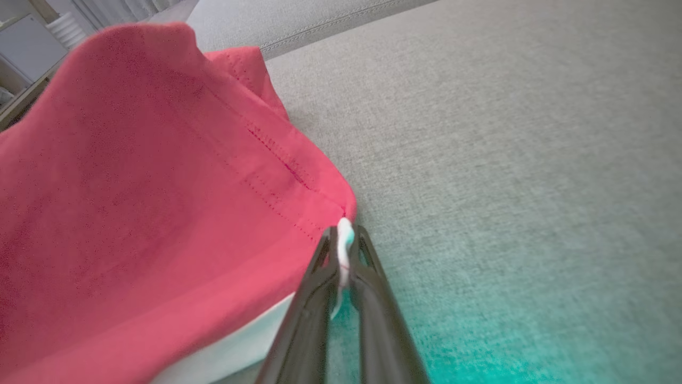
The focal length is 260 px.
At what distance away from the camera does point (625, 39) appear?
0.158 m

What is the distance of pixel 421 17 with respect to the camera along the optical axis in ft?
0.798

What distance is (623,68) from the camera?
0.143m

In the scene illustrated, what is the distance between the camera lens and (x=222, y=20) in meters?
0.433

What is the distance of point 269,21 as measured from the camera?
0.392m

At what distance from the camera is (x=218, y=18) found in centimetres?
44.6
